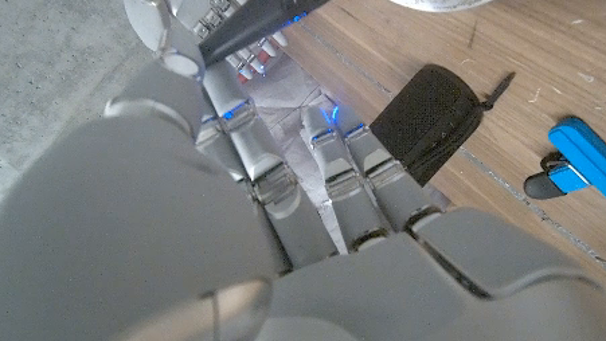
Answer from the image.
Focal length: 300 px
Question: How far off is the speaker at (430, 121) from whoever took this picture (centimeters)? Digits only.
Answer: 26.8

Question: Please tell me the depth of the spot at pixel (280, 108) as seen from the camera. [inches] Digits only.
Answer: 32.7

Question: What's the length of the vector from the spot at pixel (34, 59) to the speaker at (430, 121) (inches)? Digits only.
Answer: 34.6

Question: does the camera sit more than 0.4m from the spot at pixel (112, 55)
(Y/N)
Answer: Y

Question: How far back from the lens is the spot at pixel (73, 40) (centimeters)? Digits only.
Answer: 75.0

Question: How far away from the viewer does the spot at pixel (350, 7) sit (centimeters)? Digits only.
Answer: 34.3

